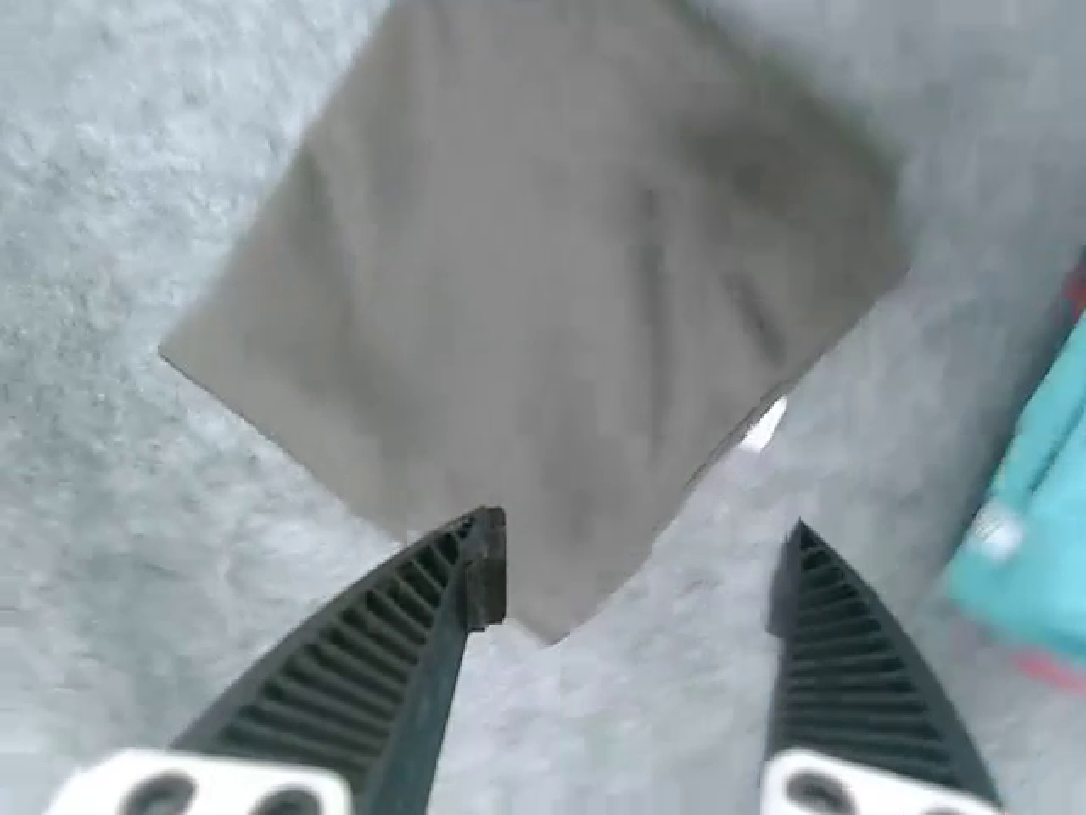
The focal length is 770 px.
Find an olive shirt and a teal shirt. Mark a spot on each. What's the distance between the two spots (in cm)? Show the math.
Olive shirt: pixel (543, 289), depth ~ 23.7 cm
Teal shirt: pixel (1037, 494), depth ~ 20.8 cm
Gap across the image ~ 14.5 cm
Depth gap = 23.7 - 20.8 = 2.9 cm
Distance = sqrt(gap across the image**2 + depth gap**2) = sqrt(14.5**2 + 2.9**2) = 14.8 cm
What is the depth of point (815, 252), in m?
0.226
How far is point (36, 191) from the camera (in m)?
0.257
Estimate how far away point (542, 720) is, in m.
0.274
